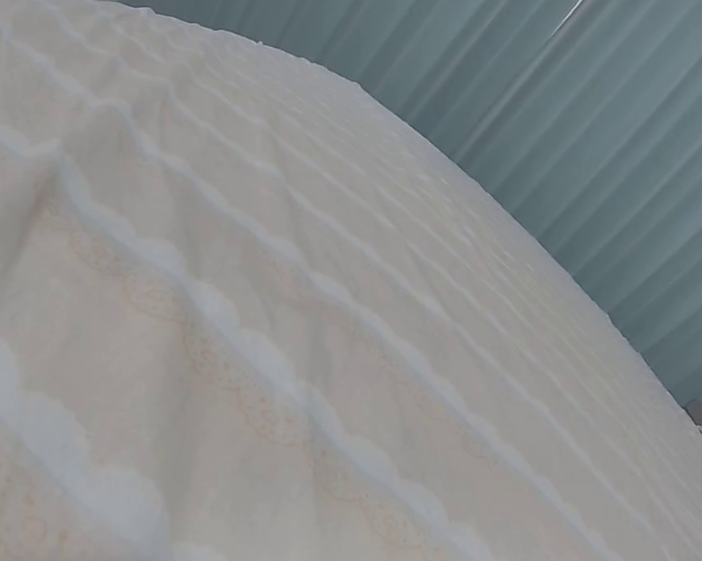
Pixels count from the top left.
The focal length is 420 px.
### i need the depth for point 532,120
The depth is 1328 mm.

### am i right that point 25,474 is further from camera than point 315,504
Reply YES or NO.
NO

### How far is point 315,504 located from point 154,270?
I get 102 mm.

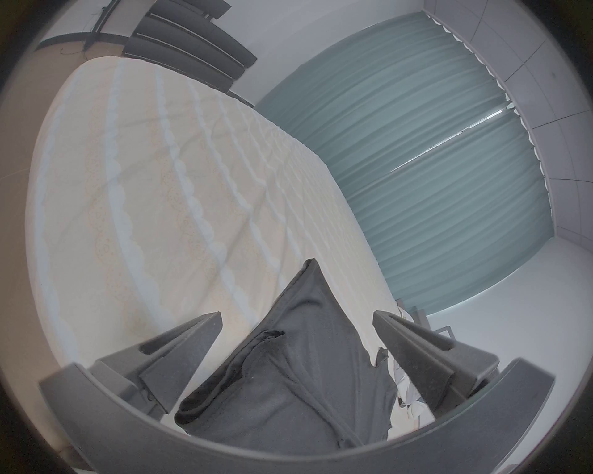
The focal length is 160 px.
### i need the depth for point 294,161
The depth is 538 mm.

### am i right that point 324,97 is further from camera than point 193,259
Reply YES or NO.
YES

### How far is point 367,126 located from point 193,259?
I get 1784 mm.

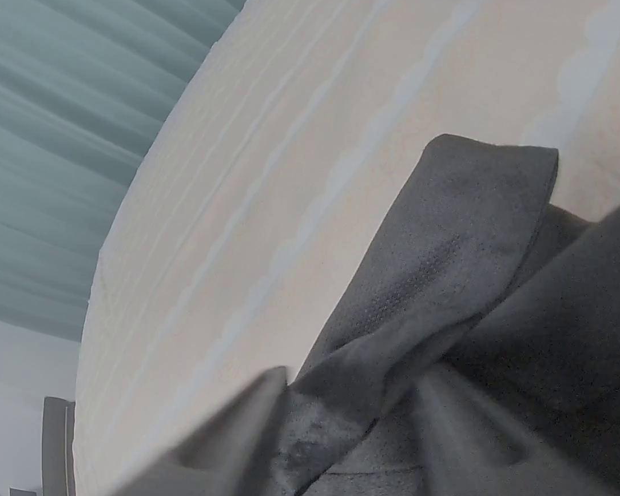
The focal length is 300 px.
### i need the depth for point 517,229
The depth is 85 mm.

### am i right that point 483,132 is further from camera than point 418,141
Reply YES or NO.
NO

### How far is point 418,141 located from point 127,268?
I get 568 mm.

